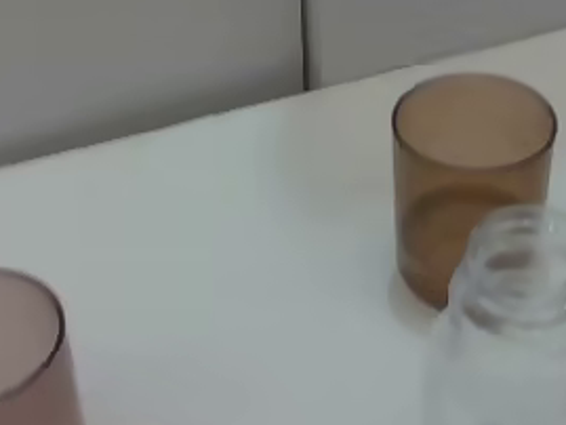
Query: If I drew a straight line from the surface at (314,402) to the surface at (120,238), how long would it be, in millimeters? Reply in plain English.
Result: Measured in 3D, the distance from the surface at (314,402) to the surface at (120,238) is 140mm.
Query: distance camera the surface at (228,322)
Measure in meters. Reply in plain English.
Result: From the viewpoint of this photo, the surface at (228,322) is 0.565m away.
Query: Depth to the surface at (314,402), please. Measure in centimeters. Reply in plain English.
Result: The z-distance from the camera to the surface at (314,402) is 52.7cm.
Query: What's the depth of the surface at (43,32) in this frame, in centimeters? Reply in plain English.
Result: The distance from the camera to the surface at (43,32) is 65.0cm.
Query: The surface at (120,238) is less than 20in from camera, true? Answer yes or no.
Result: No.
